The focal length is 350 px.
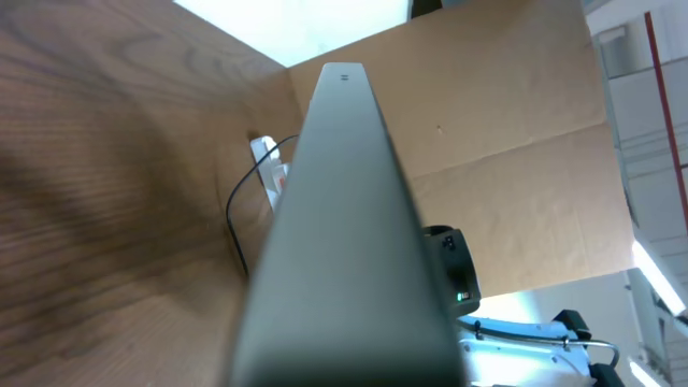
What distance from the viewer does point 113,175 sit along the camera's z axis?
1.012ft

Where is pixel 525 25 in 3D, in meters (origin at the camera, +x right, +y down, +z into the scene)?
(0.454, -0.433, 0.887)

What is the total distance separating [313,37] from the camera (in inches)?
33.50

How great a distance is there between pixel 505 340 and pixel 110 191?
1.261 feet

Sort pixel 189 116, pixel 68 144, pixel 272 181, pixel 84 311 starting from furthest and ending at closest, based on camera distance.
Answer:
pixel 272 181 → pixel 189 116 → pixel 68 144 → pixel 84 311

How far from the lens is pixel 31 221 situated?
0.232 metres

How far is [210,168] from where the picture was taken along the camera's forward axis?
0.468m

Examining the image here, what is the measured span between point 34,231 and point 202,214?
19.3cm

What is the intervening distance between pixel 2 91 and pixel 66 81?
5.6 cm

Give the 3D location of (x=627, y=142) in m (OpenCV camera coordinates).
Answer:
(2.348, -0.434, 2.902)

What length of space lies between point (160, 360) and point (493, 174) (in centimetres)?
88.7

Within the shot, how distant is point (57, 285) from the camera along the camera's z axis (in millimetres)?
236

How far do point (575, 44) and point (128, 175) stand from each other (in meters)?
1.019

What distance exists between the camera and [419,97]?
95.8 cm

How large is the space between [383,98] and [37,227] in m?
0.854

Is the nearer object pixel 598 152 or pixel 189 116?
pixel 189 116

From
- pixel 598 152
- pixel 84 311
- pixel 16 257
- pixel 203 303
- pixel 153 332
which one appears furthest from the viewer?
pixel 598 152

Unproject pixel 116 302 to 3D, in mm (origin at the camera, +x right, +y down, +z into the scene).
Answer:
(-184, 87, 276)

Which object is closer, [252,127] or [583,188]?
[252,127]

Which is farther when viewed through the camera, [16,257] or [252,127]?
[252,127]

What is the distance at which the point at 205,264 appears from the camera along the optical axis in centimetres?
39.9

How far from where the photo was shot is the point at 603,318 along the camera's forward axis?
11.002 ft

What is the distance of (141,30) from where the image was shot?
1.333ft
